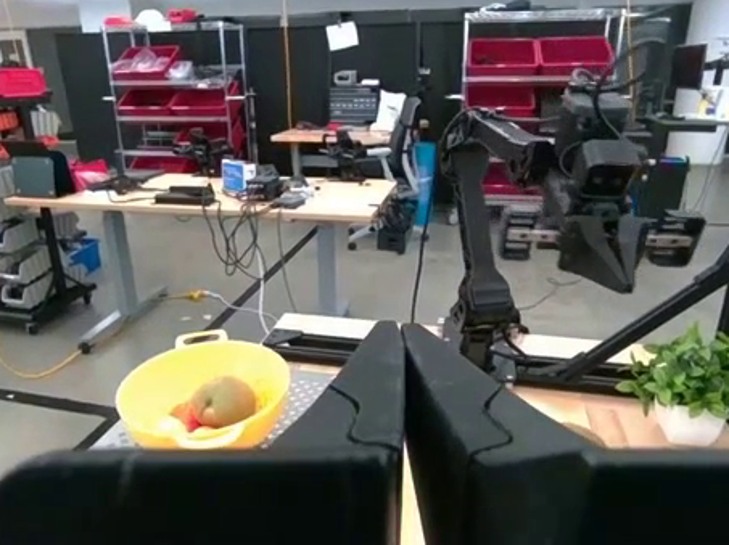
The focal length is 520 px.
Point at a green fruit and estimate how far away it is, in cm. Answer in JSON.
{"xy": [222, 402], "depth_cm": 45.9}
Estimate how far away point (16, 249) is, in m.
2.672
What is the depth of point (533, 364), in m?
0.866
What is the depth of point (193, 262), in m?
3.751
